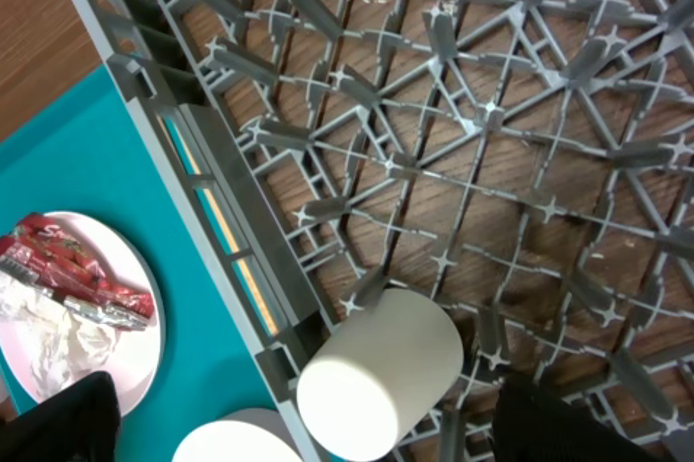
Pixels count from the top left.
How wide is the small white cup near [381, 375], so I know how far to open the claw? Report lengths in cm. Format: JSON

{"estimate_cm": 6.3}

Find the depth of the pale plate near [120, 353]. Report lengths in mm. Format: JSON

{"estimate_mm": 407}

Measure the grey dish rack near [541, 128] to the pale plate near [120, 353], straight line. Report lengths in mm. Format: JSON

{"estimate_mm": 368}

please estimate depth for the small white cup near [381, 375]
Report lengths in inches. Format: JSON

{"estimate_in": 8.9}

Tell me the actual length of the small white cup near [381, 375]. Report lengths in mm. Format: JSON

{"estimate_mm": 104}

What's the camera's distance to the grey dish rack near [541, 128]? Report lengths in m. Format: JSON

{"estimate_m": 0.280}

